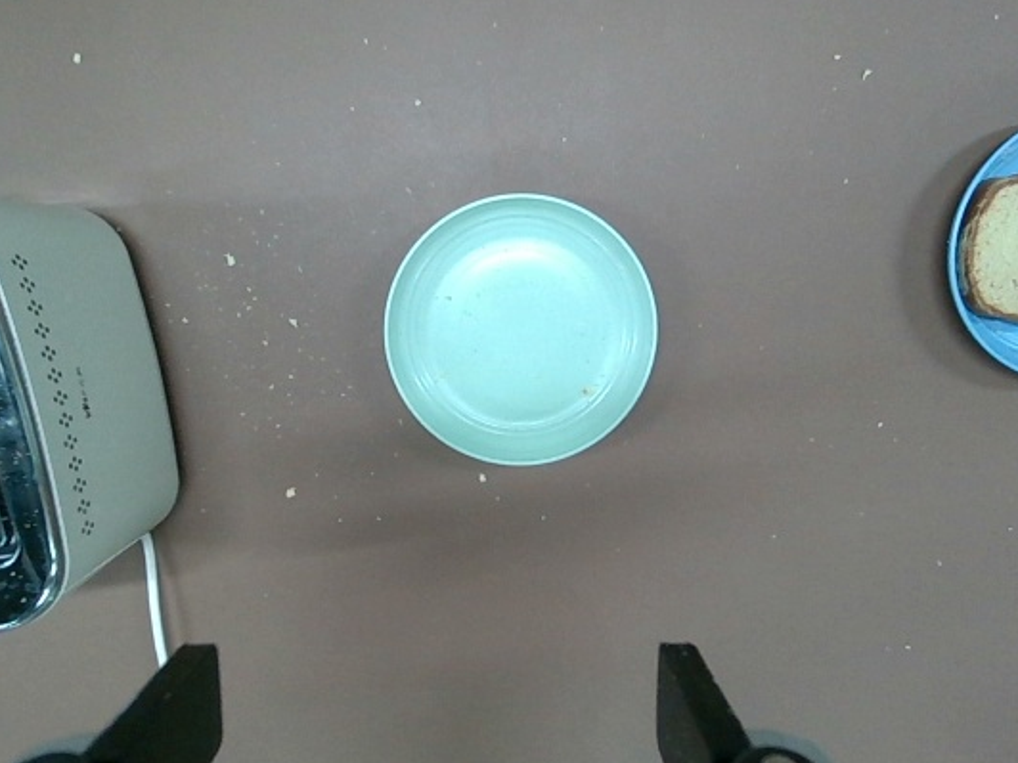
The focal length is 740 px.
Let me know whether the pale mint-green round plate at <523, 308> exceeds 400 mm in width. no
depth from camera for the pale mint-green round plate at <523, 308>
(in mm) Just the number. 556
